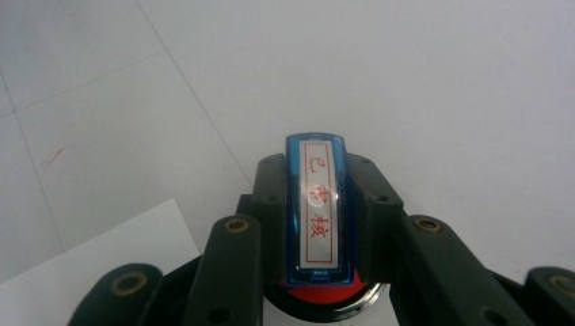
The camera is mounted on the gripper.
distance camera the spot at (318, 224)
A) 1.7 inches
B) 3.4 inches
B) 3.4 inches
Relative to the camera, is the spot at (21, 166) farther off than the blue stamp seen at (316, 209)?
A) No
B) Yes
B) Yes
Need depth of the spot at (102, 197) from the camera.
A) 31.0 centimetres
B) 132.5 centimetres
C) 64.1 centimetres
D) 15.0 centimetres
D) 15.0 centimetres
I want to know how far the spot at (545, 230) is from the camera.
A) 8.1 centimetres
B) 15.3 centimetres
B) 15.3 centimetres
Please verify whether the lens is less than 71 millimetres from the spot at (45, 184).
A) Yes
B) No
B) No
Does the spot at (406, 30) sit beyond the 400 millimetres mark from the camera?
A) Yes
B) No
B) No
